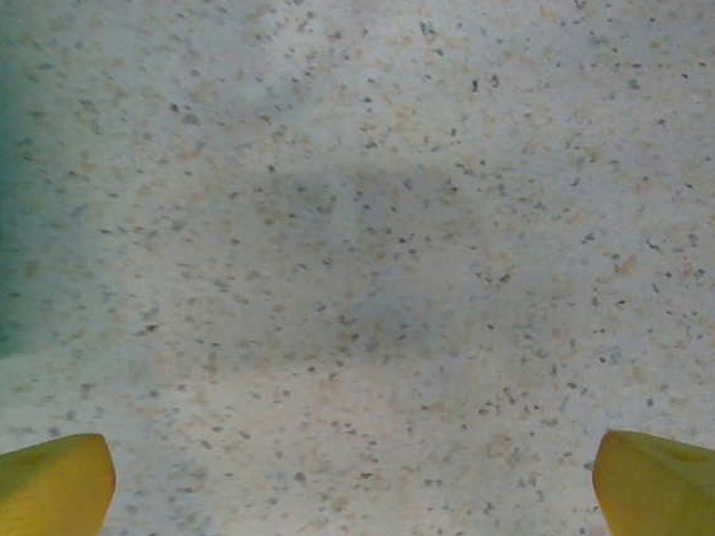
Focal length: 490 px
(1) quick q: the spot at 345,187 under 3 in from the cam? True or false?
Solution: False
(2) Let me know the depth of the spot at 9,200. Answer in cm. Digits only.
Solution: 15.6
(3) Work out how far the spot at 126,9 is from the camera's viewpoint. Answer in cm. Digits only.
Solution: 16.5
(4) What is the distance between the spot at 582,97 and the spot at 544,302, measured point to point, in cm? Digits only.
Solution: 6.9
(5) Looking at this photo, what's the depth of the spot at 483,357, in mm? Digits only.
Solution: 150
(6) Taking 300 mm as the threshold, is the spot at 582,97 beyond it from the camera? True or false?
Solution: False
